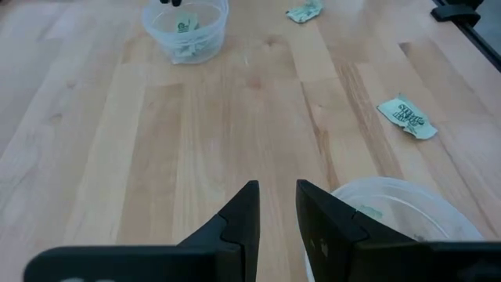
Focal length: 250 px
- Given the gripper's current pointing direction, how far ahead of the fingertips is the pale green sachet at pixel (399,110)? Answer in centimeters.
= 16.5
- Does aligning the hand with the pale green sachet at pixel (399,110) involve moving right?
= Yes
